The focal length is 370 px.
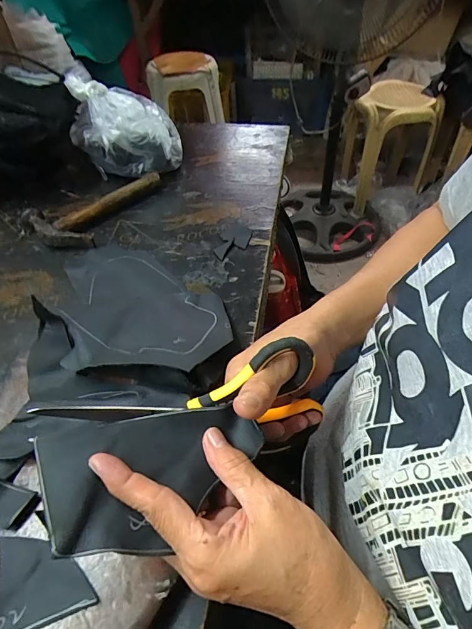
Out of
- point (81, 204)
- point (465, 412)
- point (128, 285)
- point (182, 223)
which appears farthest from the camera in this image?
point (81, 204)

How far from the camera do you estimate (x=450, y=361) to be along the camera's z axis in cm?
19.5

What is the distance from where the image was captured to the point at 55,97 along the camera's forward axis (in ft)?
1.911

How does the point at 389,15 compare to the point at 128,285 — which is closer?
the point at 128,285

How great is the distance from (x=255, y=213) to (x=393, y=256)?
0.218 m

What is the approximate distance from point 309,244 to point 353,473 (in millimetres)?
1358

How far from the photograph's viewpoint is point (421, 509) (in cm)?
18.4

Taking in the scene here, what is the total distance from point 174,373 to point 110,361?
52mm

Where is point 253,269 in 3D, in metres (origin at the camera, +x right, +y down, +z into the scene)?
(0.021, -0.053, 0.439)

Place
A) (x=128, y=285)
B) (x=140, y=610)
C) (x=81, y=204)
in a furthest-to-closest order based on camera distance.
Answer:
1. (x=81, y=204)
2. (x=128, y=285)
3. (x=140, y=610)

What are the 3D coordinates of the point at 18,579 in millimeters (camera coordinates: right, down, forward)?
(-138, 168, 237)

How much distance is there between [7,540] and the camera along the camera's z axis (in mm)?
251

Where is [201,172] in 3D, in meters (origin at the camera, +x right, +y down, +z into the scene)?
(-0.054, -0.223, 0.590)

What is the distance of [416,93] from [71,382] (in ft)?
5.188

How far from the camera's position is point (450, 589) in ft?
0.535

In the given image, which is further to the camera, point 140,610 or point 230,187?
point 230,187

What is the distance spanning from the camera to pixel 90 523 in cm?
19.8

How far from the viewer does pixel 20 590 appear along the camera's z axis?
0.233 metres

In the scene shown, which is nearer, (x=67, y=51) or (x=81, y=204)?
(x=81, y=204)

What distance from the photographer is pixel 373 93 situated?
1339 millimetres

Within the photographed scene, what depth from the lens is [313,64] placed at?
1751 millimetres

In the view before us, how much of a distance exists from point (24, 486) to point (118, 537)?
0.123 meters

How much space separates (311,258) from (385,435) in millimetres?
1326
